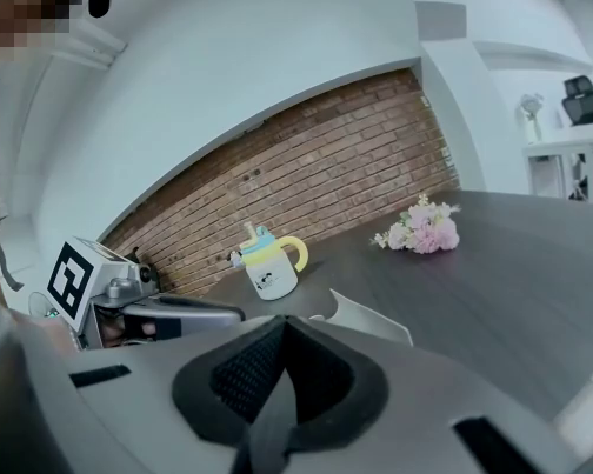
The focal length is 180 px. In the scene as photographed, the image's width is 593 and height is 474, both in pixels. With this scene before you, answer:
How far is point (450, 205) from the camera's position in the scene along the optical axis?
503 mm

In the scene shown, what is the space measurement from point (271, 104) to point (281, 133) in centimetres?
17.1

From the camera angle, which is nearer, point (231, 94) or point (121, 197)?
point (231, 94)

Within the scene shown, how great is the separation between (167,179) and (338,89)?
110.2 centimetres

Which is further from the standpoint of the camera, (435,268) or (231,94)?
(231,94)

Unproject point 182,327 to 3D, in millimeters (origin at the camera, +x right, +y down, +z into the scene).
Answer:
(-88, 72, 115)

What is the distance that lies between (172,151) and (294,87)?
0.726m

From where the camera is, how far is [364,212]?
903 millimetres

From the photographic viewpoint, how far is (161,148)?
79.2 cm

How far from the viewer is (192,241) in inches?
41.26

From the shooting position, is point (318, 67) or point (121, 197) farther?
point (121, 197)

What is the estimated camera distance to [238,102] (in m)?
0.708

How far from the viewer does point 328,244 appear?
70.6 centimetres

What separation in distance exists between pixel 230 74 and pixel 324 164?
0.687 meters

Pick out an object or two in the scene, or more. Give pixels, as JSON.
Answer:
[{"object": "case", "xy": [372, 316]}]

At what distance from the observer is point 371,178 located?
0.861 meters

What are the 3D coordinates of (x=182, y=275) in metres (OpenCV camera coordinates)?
(-0.808, 0.284, 1.117)

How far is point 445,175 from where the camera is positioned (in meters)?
0.803
